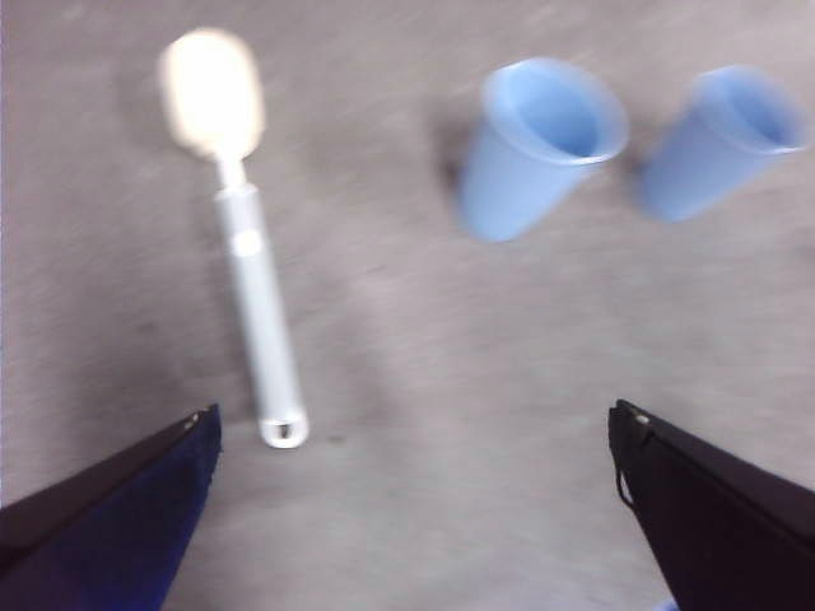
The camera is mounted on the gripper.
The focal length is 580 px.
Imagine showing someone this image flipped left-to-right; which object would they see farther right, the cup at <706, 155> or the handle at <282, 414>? the handle
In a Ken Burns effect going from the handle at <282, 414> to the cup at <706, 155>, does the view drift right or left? right
